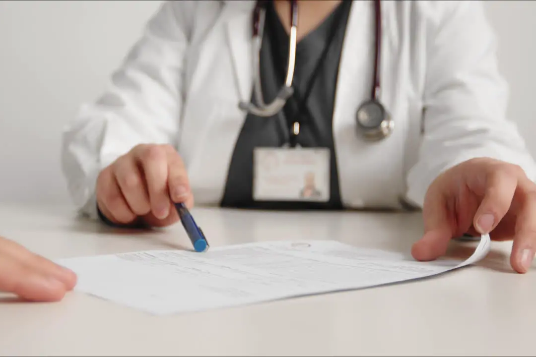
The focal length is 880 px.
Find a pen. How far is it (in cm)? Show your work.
Position in the image: (191, 228)
Endpoints: (177, 203), (204, 251)
Span in pixels = √((204 − 177)² + (251 − 203)²) = 55 px
Physical span ≈ 4.7 cm
Distance = focal length × physical span ÷ span in pixels = 880 × 4.7 ÷ 55 = 75.2 cm
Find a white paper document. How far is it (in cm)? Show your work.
Position in the image: (245, 273)
Endpoints: (77, 286), (486, 254)
Span in pixels = √((486 − 77)² + (286 − 254)²) = 410 px
Physical span ≈ 30.0 cm
Distance = focal length × physical span ÷ span in pixels = 880 × 30.0 ÷ 410 = 64.4 cm
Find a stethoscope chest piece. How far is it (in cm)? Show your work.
Position in the image: (373, 121)
Endpoints: (364, 102), (383, 138)
Span in pixels = √((383 − 364)² + (138 − 102)²) = 41 px
Physical span ≈ 5.0 cm
Distance = focal length × physical span ÷ span in pixels = 880 × 5.0 ÷ 41 = 107.3 cm
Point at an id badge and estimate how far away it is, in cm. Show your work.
Position in the image: (291, 174)
Endpoints: (253, 173), (330, 174)
Span in pixels = √((330 − 253)² + (174 − 173)²) = 77 px
Physical span ≈ 9.4 cm
Distance = focal length × physical span ÷ span in pixels = 880 × 9.4 ÷ 77 = 107.4 cm
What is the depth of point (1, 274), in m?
0.57
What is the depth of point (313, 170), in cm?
107.7
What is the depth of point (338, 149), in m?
1.09
